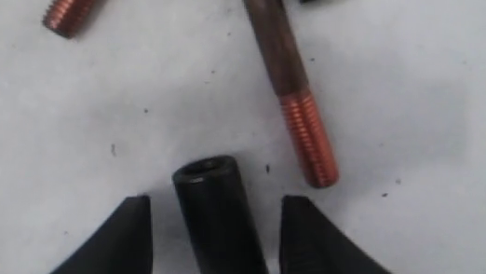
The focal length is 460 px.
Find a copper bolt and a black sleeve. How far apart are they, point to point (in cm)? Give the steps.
Copper bolt: at (276, 51), depth ~ 11.7 cm
Black sleeve: at (221, 227), depth ~ 11.3 cm
Gap across the image ~ 4.6 cm
Depth gap = 11.7 - 11.3 = 0.4 cm
Straight-line distance = sqrt(gap across the image**2 + depth gap**2) = sqrt(4.6**2 + 0.4**2) = 4.6 cm
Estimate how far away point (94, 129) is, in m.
0.122
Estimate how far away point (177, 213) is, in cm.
12.8
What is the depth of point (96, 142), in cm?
12.3
